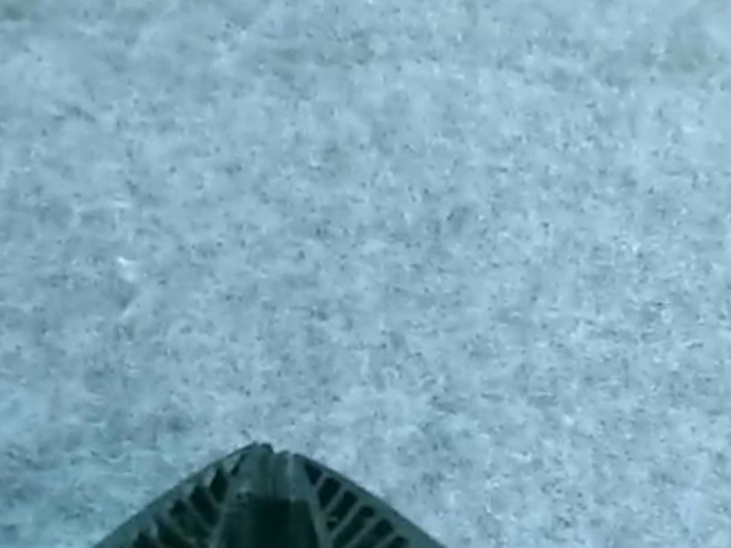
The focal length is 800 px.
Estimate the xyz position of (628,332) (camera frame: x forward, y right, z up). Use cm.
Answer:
(17.6, 5.7, -1.3)

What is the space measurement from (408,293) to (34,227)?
0.075m

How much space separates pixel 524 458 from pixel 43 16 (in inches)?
5.26

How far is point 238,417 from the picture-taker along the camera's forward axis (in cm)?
15.1

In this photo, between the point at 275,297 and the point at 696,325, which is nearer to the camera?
the point at 275,297

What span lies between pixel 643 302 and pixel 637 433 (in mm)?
29

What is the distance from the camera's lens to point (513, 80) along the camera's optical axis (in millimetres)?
190

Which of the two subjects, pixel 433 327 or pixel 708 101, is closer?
pixel 433 327

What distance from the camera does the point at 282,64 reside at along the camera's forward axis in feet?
0.578

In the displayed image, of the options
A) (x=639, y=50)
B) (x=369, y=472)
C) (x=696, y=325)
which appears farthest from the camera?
(x=639, y=50)

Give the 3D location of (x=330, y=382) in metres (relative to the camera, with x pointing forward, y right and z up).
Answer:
(0.157, -0.007, -0.022)

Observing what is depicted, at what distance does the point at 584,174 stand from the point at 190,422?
104mm

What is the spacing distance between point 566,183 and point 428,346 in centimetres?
5.2

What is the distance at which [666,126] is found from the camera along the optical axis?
0.643 feet

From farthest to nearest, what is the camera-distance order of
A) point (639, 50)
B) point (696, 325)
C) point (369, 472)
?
1. point (639, 50)
2. point (696, 325)
3. point (369, 472)

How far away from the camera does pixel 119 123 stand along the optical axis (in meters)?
0.162

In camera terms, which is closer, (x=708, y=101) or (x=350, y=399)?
(x=350, y=399)

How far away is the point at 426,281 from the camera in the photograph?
16.8 centimetres

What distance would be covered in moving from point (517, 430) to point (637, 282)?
4.5 centimetres

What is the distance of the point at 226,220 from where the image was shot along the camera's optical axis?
0.529 ft

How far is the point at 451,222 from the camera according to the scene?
174 millimetres

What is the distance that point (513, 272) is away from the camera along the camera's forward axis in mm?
174

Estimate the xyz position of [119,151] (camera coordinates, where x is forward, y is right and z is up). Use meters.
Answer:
(0.160, -0.049, 0.024)
